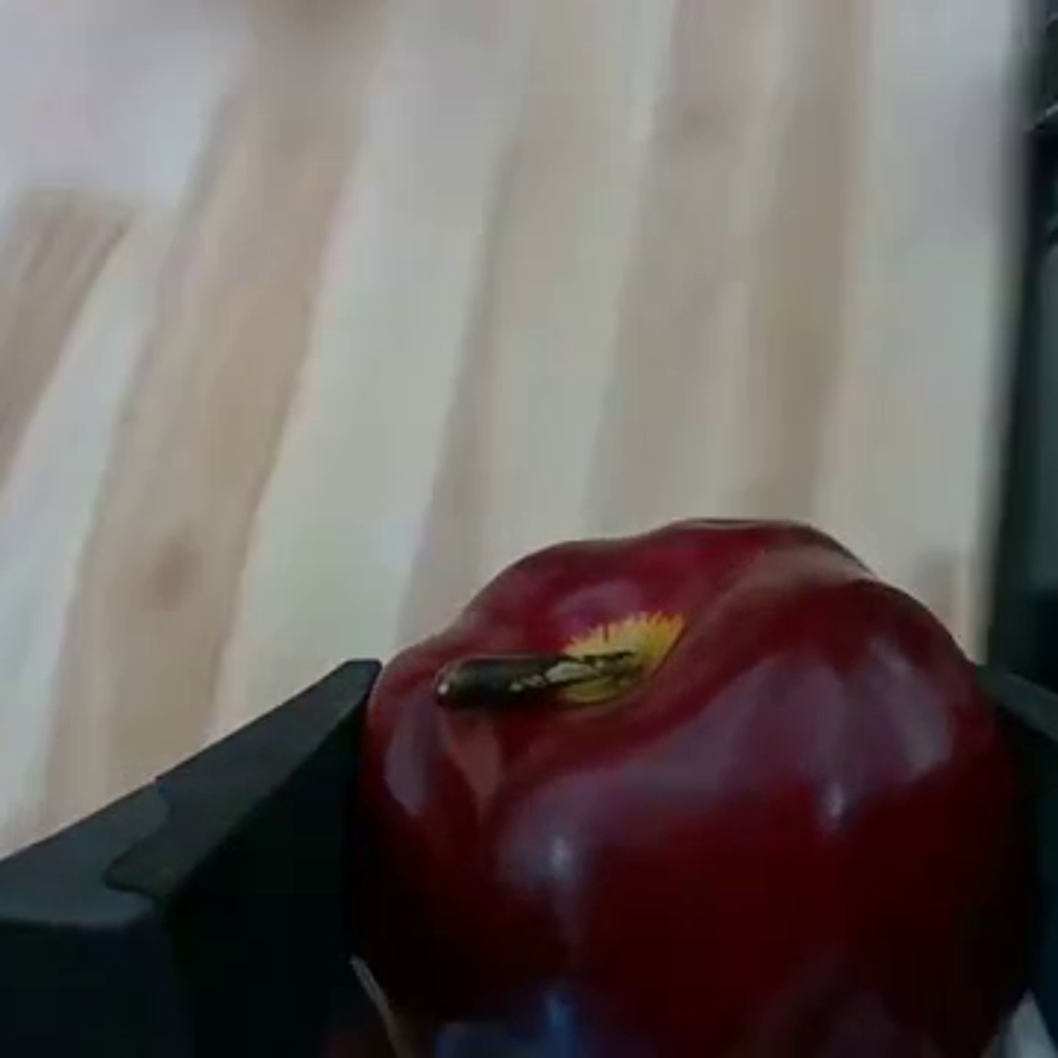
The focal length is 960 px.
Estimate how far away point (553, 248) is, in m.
0.306
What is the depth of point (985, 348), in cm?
34.6
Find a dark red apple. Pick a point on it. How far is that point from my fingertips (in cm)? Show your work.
Where the fingertips would meet: at (672, 704), depth ≈ 11.0 cm
Dark red apple: at (697, 809), depth ≈ 7.3 cm
Forward = object depth − fingertip depth = 7.3 − 11.0 = -3.7 cm
Right of the fingertips ≈ -0.1 cm
Down from the fingertips ≈ 0.2 cm
Straight-line distance = √(forward² + right² + down²) = √((-3.7)² + (-0.1)² + 0.2²) = 3.7 cm
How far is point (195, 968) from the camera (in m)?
0.064
